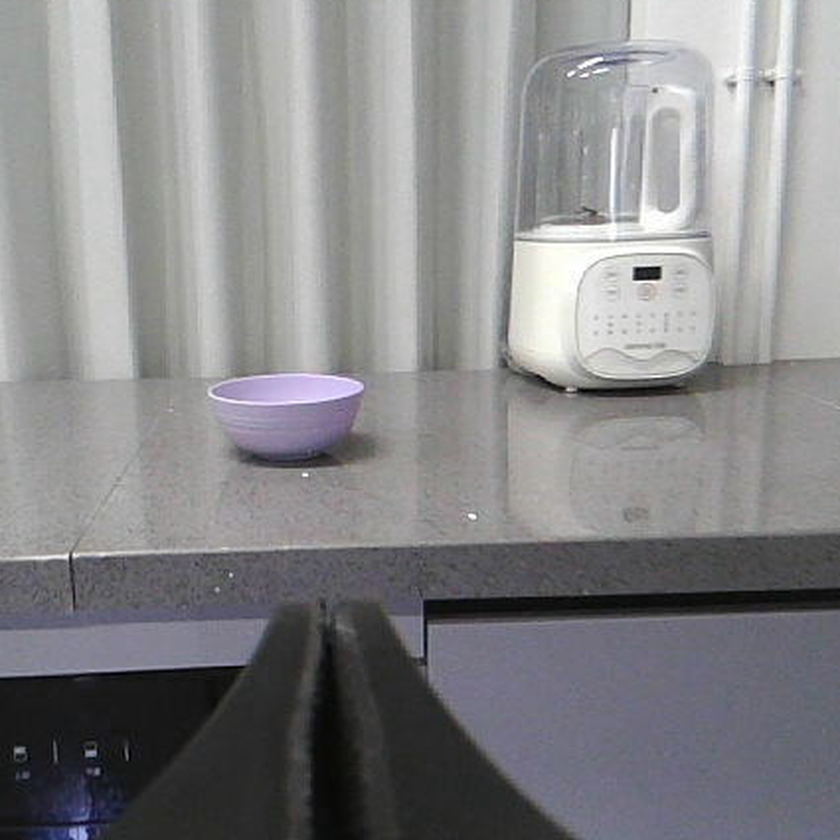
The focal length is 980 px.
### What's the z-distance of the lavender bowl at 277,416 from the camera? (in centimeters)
77.6 centimeters

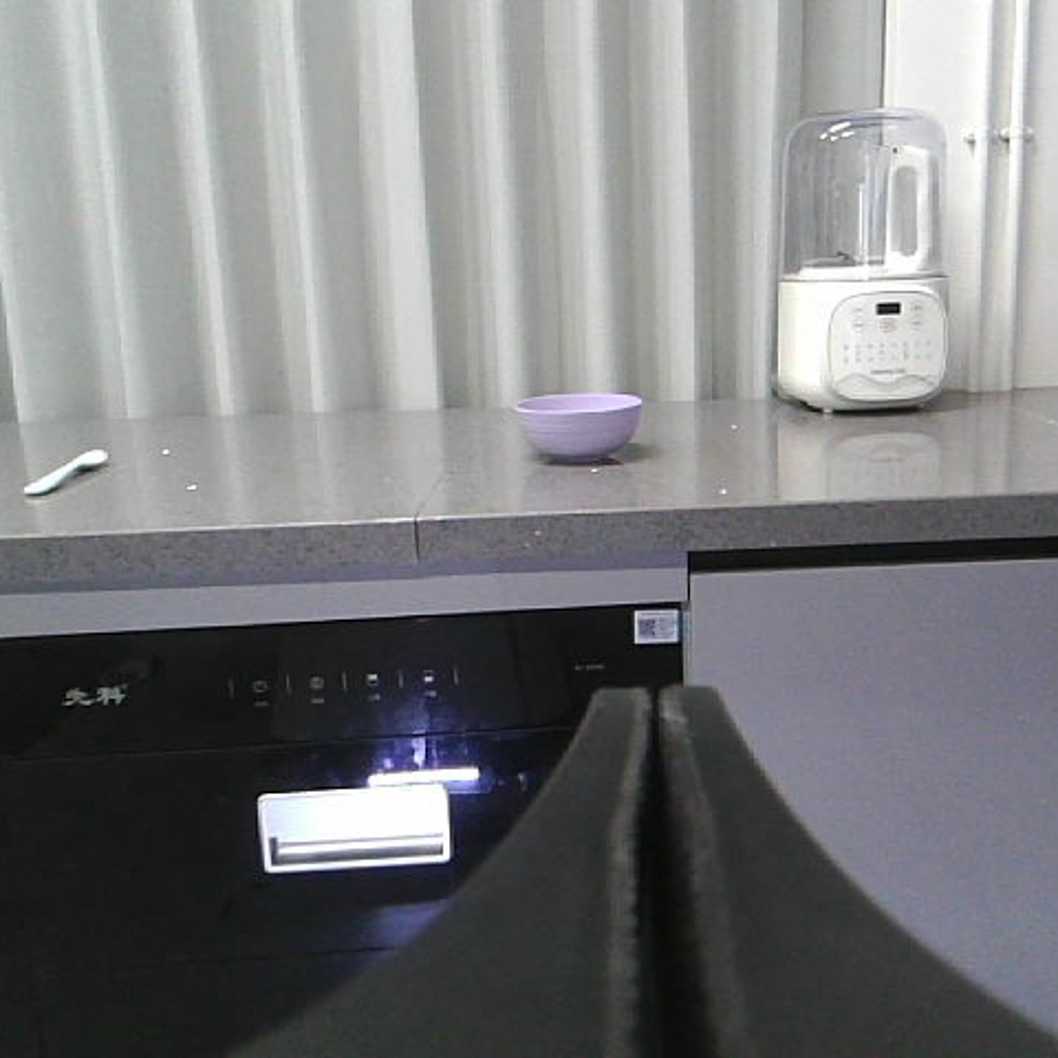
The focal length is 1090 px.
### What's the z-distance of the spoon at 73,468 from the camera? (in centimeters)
109.6 centimeters

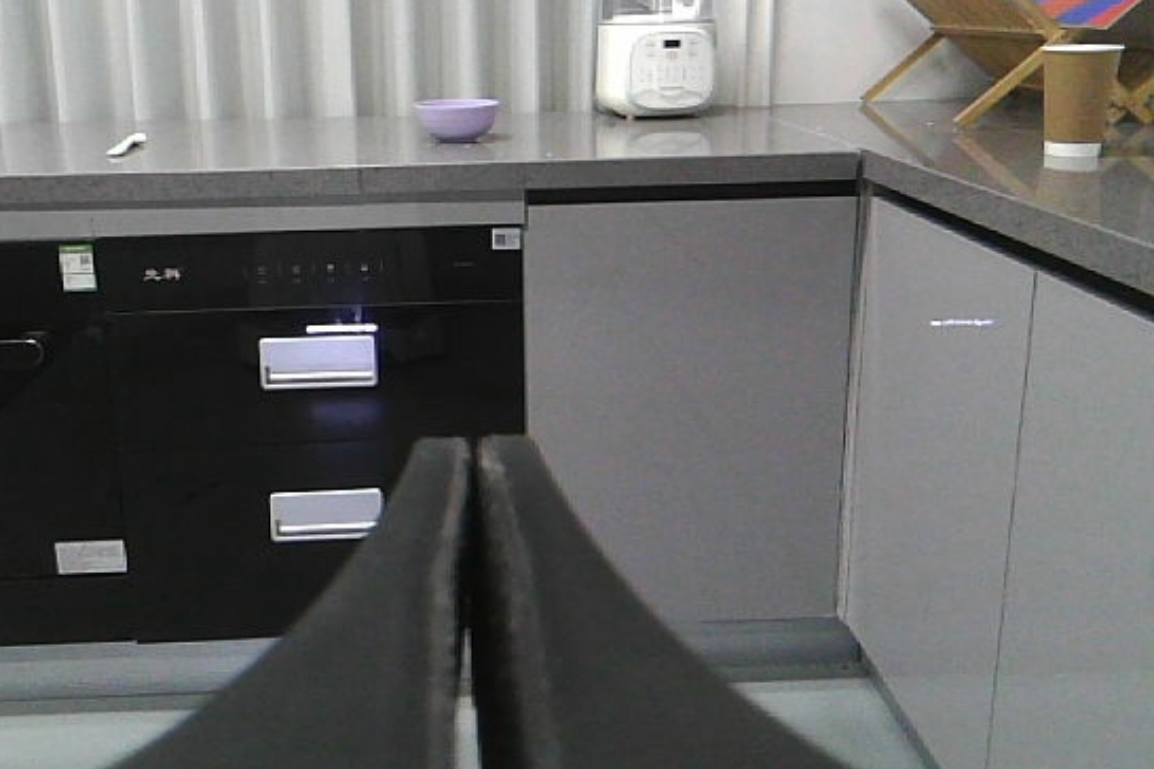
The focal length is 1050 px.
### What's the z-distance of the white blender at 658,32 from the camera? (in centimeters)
177.2 centimeters

